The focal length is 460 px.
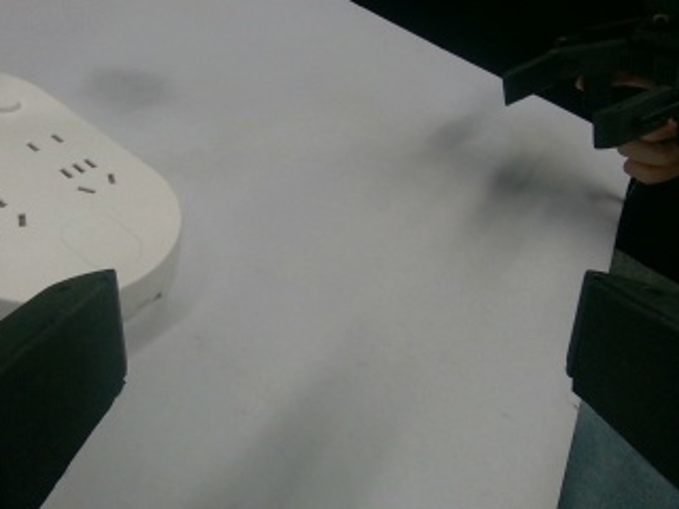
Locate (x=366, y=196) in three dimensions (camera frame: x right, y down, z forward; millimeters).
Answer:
(17, -40, 316)

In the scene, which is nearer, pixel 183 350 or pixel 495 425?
pixel 183 350

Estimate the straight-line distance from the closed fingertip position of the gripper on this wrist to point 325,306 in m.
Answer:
0.127

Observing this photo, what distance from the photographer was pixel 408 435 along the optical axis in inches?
8.06

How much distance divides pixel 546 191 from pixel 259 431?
0.324 metres

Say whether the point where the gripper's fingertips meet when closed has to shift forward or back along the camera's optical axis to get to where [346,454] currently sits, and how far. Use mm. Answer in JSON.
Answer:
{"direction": "forward", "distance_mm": 76}

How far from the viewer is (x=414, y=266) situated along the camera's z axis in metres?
0.284

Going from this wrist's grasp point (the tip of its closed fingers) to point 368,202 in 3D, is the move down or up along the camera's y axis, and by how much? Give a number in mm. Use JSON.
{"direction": "up", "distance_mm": 42}

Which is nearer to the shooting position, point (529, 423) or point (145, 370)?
point (145, 370)

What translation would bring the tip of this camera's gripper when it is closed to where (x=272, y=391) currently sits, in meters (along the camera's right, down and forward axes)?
(-0.030, 0.052, 0.083)

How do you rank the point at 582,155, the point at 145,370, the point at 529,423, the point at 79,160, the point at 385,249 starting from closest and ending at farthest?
the point at 145,370 → the point at 79,160 → the point at 529,423 → the point at 385,249 → the point at 582,155

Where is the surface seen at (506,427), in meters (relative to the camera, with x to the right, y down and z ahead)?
(0.079, 0.082, 0.225)

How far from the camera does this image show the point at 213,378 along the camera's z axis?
19.2cm

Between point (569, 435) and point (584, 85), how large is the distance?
0.248m

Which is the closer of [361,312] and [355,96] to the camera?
[361,312]

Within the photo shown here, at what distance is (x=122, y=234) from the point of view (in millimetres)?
188

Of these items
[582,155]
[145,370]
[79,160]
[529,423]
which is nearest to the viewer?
[145,370]

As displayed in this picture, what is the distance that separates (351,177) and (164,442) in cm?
21.5

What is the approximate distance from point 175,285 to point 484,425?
16.1cm

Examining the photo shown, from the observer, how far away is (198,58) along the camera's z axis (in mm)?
373

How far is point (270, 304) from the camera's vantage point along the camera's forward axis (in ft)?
0.750

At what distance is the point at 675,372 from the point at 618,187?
44.3cm

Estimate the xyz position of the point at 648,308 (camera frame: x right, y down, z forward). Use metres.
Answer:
(0.048, 0.008, 0.075)

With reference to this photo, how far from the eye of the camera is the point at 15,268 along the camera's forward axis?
0.161 m

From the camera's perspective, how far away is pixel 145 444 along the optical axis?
16.6 cm

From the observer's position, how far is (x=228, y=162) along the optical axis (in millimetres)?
294

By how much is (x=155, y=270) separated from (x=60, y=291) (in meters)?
0.114
